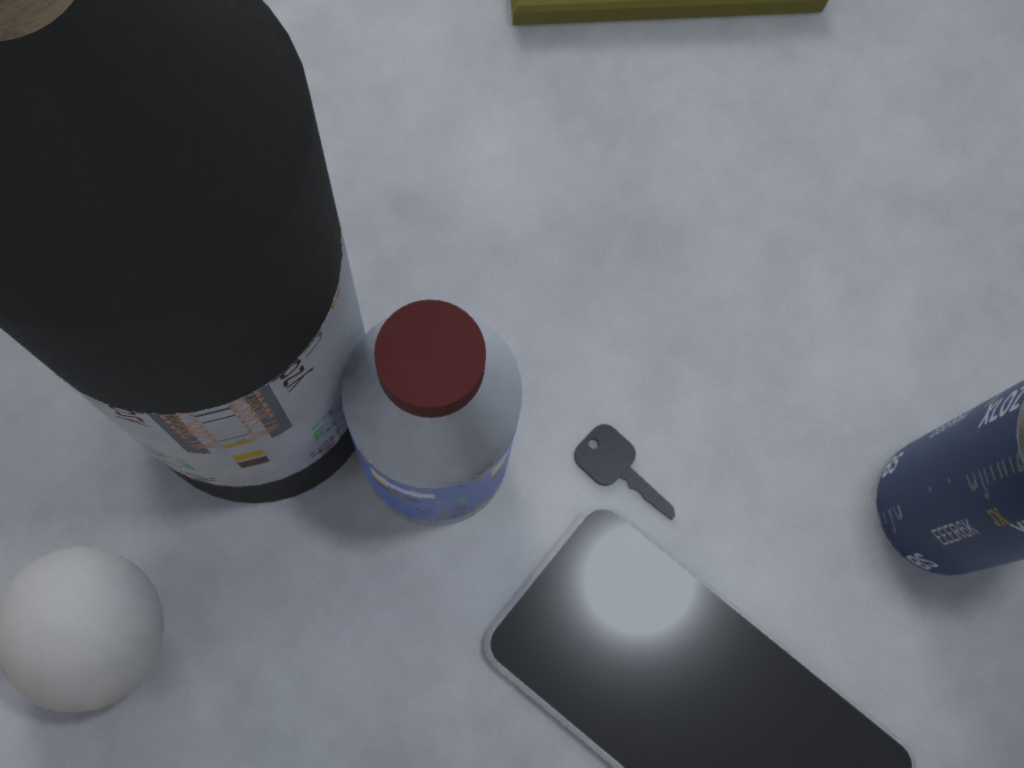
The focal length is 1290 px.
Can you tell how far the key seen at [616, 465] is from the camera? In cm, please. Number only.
48.9
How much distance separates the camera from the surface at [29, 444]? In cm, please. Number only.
48.3
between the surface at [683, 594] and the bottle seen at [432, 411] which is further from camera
surface at [683, 594]
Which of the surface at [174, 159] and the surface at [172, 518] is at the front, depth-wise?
surface at [174, 159]
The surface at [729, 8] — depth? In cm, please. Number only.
53.1
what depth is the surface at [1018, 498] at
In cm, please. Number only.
37.6
